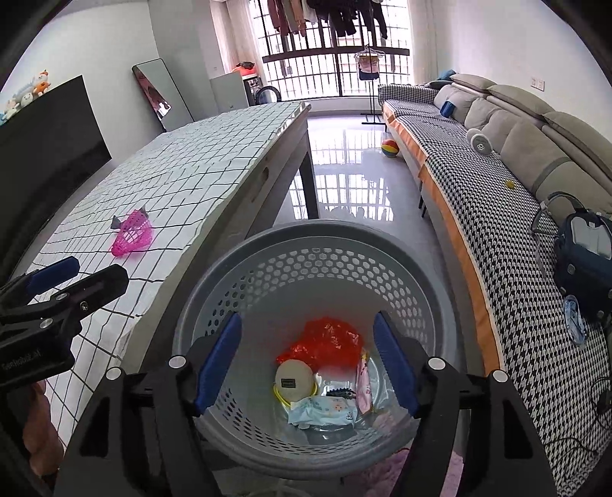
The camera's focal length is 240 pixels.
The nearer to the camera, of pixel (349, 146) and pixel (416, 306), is pixel (416, 306).
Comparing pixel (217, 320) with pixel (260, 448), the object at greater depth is pixel (217, 320).
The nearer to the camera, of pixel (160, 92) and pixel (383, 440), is pixel (383, 440).
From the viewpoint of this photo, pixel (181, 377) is 64 millimetres away.
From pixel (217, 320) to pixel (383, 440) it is 221 millimetres.
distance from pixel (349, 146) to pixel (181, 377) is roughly 2532 millimetres
